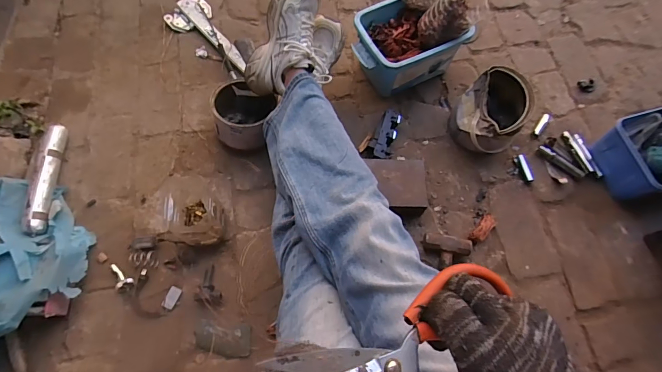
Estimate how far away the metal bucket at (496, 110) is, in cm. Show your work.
Endpoints: (518, 72), (465, 149)
Physical size ≈ 21.4 cm
Size in the image = √((518 - 465)² + (149 - 72)²) = 93 px
Focal length ≈ 370 px
Distance = focal length × physical size / size in the image = 370 × 21.4 / 93 = 85.1 cm
